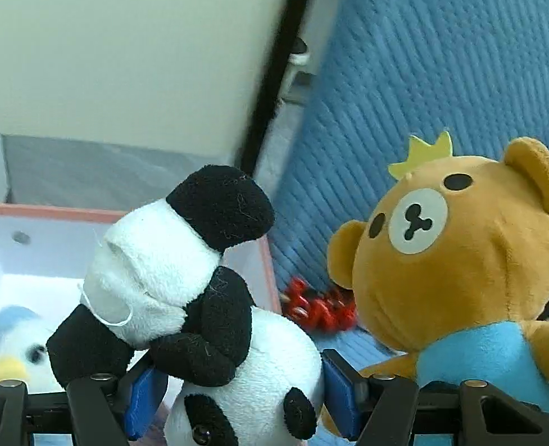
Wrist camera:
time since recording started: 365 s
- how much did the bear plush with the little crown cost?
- i can't tell its price from a photo.
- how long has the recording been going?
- 365 seconds
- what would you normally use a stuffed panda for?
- playing with or cuddling
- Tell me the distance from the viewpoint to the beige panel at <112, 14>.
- 31.9 cm
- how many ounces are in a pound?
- there are 16 ounces in a pound.
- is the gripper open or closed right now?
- open, with its fingers apart
